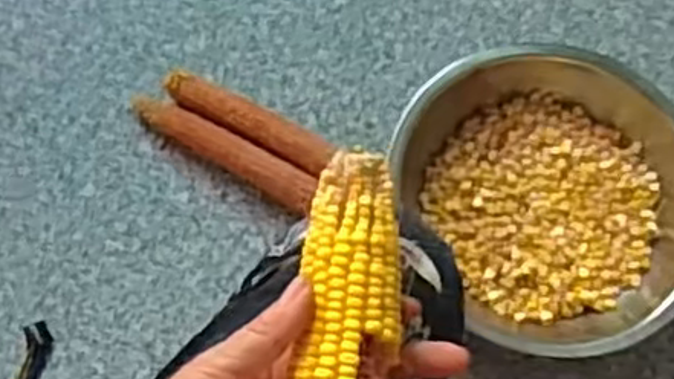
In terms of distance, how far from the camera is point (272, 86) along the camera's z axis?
3.118ft

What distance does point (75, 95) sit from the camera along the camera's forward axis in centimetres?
93.2

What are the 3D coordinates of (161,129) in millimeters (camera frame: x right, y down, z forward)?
(-167, -57, 917)

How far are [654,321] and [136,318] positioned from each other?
0.44 metres

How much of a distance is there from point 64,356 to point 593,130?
0.53 meters

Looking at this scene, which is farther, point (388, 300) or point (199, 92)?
point (199, 92)

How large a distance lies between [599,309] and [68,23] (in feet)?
1.88

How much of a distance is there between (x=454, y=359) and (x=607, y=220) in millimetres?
514

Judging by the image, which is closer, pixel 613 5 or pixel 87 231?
pixel 87 231

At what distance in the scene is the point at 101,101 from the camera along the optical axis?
3.056 ft

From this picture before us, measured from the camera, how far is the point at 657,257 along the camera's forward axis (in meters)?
0.89

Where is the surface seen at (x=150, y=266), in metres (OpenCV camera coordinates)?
(-0.170, 0.070, 0.882)

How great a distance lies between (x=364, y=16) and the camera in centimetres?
98.0

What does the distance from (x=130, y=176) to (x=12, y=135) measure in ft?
0.40

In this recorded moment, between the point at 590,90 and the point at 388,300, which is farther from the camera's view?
the point at 590,90

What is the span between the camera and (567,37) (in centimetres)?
98.7

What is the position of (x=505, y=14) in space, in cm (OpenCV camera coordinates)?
(16.8, -17.6, 99.2)

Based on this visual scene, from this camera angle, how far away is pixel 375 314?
39.4 cm

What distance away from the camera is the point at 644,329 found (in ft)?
2.75

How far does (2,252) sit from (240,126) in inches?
9.73

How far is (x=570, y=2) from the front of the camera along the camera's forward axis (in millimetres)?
1001

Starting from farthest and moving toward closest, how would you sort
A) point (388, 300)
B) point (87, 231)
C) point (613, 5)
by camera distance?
point (613, 5), point (87, 231), point (388, 300)

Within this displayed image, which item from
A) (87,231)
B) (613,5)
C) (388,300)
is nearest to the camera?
(388,300)
